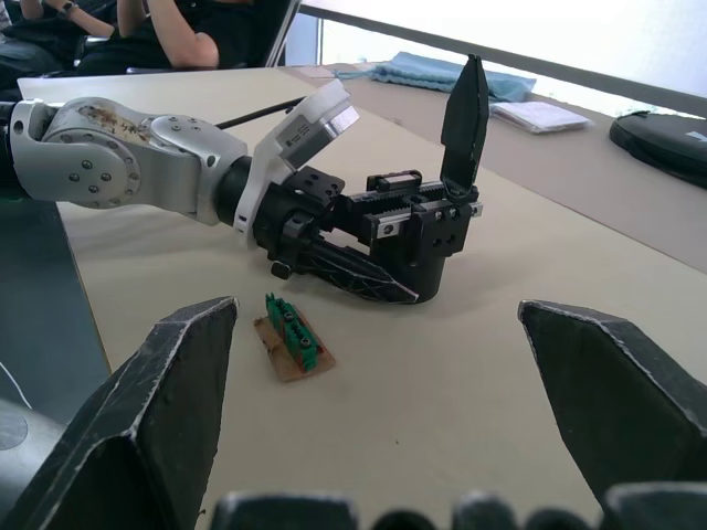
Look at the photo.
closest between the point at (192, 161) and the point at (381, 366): the point at (381, 366)
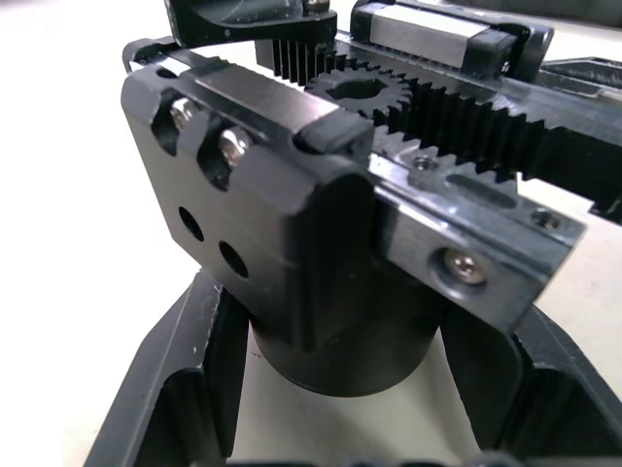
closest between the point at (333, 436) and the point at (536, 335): the point at (536, 335)
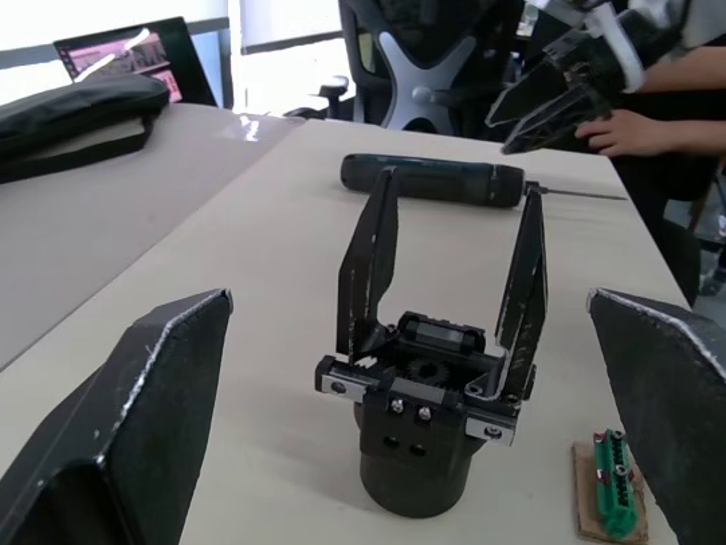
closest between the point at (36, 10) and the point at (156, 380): the point at (156, 380)
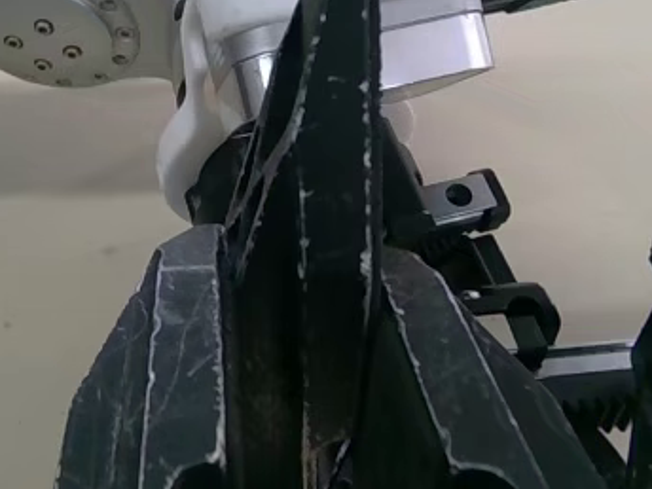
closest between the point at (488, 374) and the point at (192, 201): the point at (488, 374)
